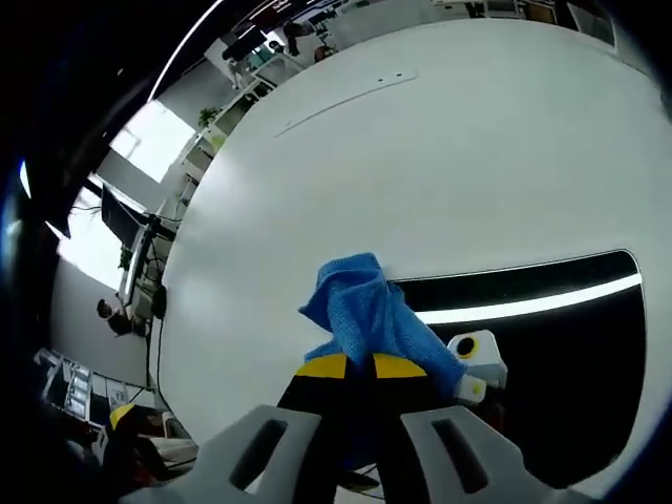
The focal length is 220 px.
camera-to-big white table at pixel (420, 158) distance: 7.0 in.
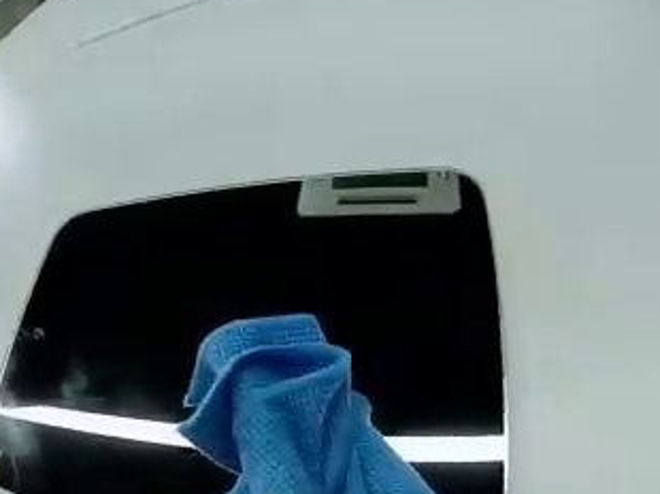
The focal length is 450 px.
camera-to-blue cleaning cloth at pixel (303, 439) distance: 3.8 in.
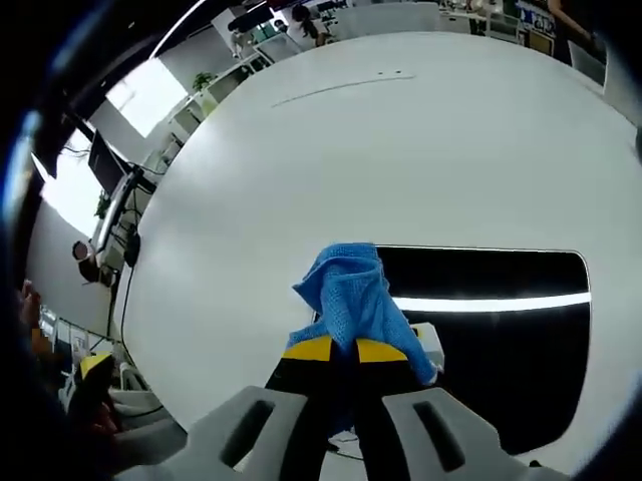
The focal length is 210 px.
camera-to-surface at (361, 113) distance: 9.6 in.
